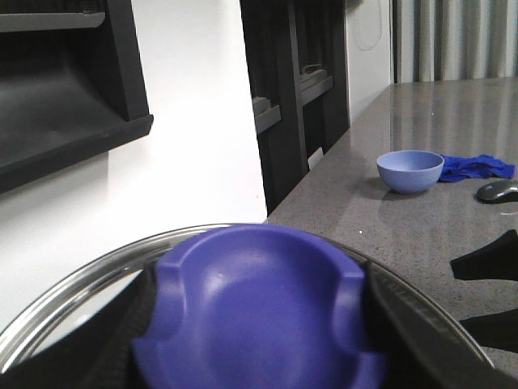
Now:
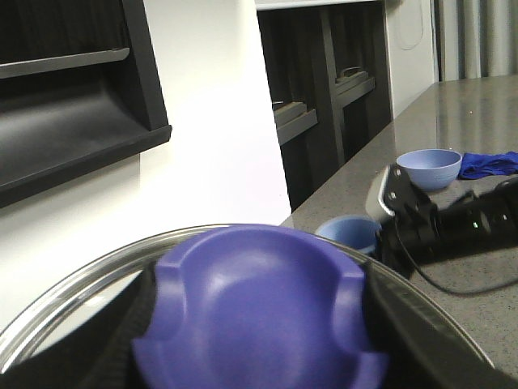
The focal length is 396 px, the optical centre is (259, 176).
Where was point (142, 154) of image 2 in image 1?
[111, 150]
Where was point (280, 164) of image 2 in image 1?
[257, 163]
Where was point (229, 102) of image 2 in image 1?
[209, 92]
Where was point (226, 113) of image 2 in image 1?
[205, 104]
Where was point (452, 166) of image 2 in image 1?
[434, 169]
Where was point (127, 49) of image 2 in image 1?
[102, 13]
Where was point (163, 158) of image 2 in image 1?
[137, 155]
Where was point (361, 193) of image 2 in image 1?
[340, 195]
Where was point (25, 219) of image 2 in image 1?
out of view
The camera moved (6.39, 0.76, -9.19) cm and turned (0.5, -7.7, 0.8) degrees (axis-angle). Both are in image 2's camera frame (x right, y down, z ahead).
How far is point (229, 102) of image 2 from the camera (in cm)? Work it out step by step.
In image 1: (209, 92)
Lens distortion: small
Without the rotation = (209, 92) rotated by (-0.5, 7.7, -0.8) degrees = (261, 97)
Disparity in x = 261 - 229 = 32 px
Pixels from centre = 261 - 259 = 2 px
Depth = (focal length · move right - pixels from centre · move ahead) / disparity = (396 · 6.39 - 2 · (-9.19)) / 32 = (2530.44 - (-18.38)) / 32 = 2548.82 / 32 = 79.7 cm
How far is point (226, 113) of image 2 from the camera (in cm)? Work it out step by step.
In image 1: (205, 104)
Lens distortion: small
Without the rotation = (205, 104) rotated by (-0.5, 7.7, -0.8) degrees = (258, 109)
Disparity in x = 258 - 226 = 32 px
Pixels from centre = 258 - 259 = -1 px
Depth = (focal length · move right - pixels from centre · move ahead) / disparity = (396 · 6.39 - (-1) · (-9.19)) / 32 = (2530.44 - 9.19) / 32 = 2521.25 / 32 = 78.8 cm
